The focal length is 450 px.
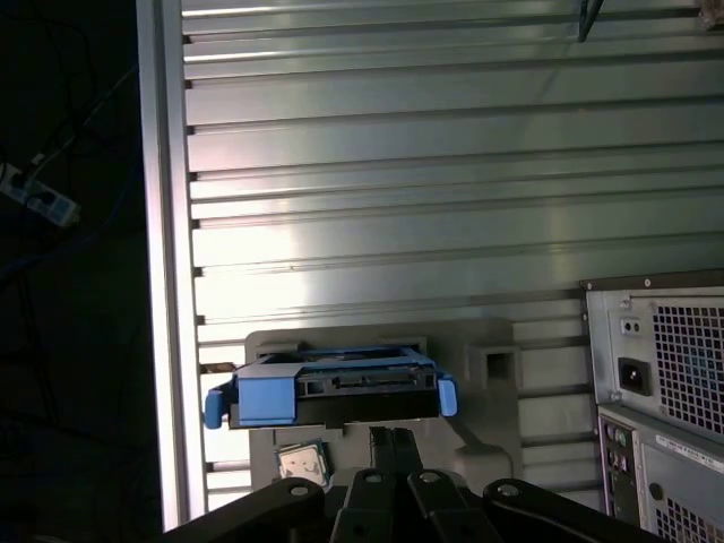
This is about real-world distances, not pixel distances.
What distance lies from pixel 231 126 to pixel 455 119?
189 mm

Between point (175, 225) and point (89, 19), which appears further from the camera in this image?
point (89, 19)

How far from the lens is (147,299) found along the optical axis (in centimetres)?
114.0

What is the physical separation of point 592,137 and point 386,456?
35.8 centimetres

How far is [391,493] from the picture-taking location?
0.331 feet

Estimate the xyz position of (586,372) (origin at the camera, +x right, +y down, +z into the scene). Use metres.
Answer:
(0.187, 0.079, 0.370)

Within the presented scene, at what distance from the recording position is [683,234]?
379 millimetres

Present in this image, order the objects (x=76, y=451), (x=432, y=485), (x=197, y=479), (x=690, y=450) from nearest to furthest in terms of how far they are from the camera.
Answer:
1. (x=432, y=485)
2. (x=690, y=450)
3. (x=197, y=479)
4. (x=76, y=451)

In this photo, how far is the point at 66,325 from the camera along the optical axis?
3.688ft

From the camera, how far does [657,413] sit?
1.007 ft

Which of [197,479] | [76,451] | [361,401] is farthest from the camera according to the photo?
[76,451]

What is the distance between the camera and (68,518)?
111.7 cm

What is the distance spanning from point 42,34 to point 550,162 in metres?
1.398

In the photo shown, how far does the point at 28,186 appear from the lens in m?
1.140

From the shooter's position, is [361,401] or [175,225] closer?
[361,401]

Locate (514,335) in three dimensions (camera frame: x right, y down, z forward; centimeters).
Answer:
(12.6, 4.8, 37.1)

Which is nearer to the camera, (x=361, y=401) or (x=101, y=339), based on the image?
(x=361, y=401)

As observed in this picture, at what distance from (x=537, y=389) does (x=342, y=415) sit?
0.224 m

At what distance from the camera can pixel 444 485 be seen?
0.107 meters

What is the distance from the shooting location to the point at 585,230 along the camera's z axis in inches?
14.83

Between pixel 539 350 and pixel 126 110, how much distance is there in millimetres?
1225

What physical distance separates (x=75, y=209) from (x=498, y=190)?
115.7 centimetres

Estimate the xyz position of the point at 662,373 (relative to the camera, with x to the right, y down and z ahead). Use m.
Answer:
(0.206, 0.066, 0.303)
